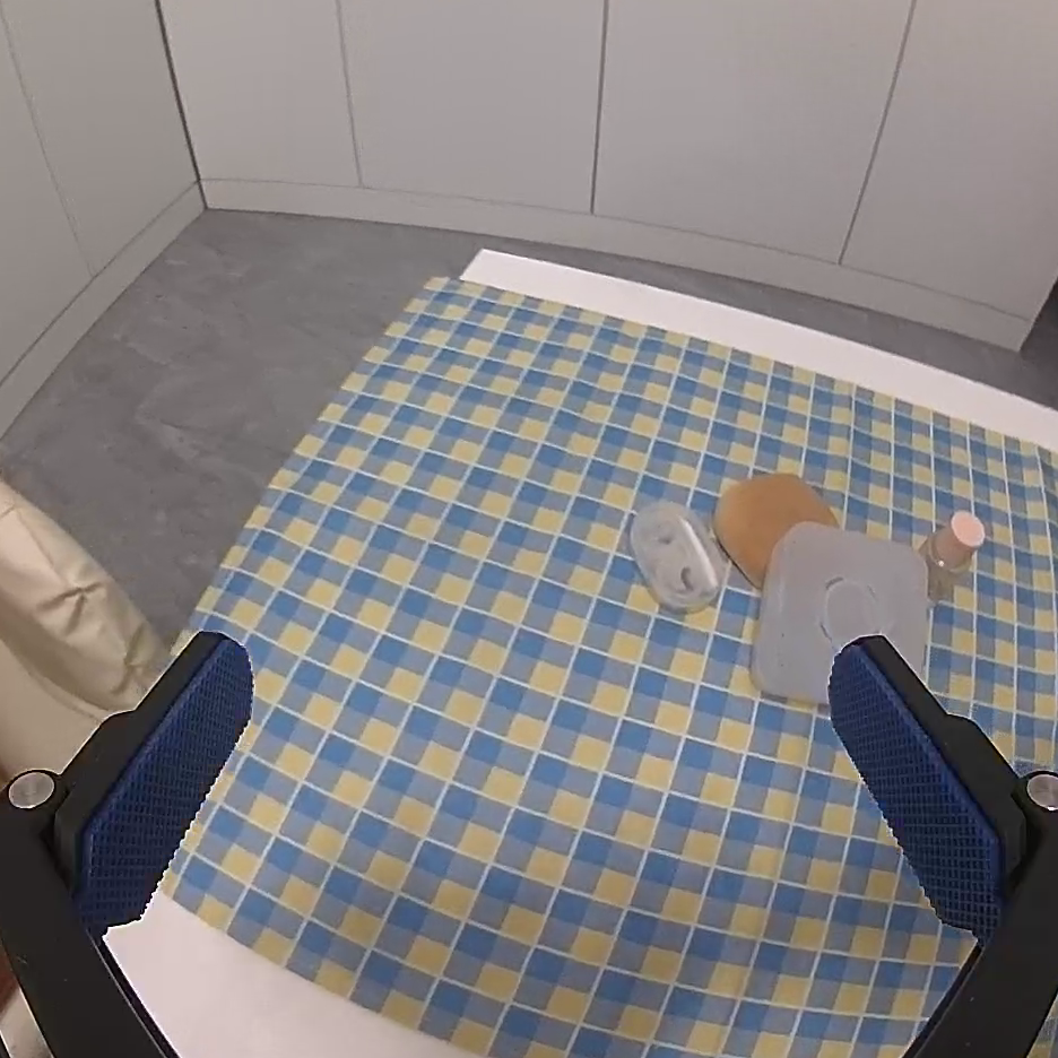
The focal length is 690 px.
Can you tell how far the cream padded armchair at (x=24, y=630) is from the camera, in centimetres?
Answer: 28 centimetres
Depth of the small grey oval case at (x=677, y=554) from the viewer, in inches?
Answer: 13 inches
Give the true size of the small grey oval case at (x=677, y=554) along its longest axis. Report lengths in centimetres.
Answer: 6 centimetres
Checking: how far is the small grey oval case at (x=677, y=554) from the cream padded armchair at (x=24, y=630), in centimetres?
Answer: 34 centimetres
